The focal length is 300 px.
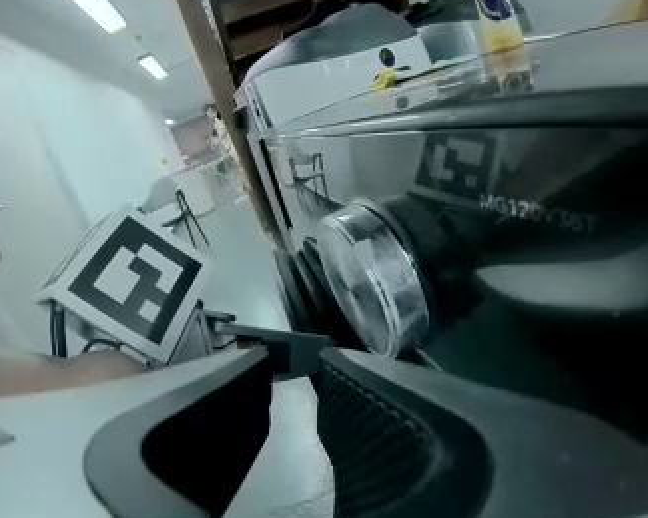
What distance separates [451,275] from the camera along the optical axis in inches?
3.28

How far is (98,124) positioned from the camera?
2.161 m

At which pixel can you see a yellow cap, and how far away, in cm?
(385,78), 43.2 cm

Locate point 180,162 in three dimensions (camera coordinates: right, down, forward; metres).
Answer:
(-1.906, -1.246, 3.584)

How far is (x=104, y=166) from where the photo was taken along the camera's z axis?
83.89 inches

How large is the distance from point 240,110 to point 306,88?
0.391 m

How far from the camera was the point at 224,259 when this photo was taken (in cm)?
225.3

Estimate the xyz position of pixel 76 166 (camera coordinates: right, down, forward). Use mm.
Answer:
(-1814, -621, 1729)

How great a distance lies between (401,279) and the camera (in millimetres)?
93

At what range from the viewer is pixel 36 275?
1165mm

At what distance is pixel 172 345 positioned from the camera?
130mm

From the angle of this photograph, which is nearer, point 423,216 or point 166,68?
point 423,216

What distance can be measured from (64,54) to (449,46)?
9.962 feet

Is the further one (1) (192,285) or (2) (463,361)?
(1) (192,285)

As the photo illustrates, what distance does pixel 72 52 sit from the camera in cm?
184.3

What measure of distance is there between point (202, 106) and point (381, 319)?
426.7 centimetres

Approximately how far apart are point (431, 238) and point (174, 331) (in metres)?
0.119

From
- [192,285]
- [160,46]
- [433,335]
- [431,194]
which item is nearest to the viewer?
[431,194]
